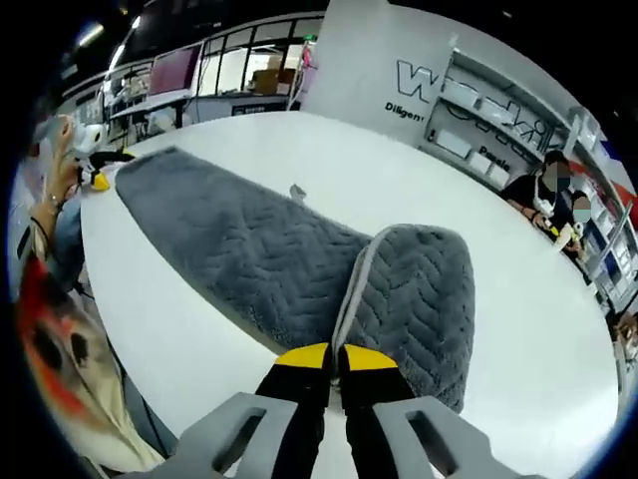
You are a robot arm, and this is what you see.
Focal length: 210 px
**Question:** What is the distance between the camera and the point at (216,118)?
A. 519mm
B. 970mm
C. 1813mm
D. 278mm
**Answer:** C.

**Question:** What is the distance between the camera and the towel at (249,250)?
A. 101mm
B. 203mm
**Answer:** B.

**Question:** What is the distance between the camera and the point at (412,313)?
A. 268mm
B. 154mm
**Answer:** B.

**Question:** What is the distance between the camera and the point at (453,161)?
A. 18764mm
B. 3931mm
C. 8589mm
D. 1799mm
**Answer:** D.

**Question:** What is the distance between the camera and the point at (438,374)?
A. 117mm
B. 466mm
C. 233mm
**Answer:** A.

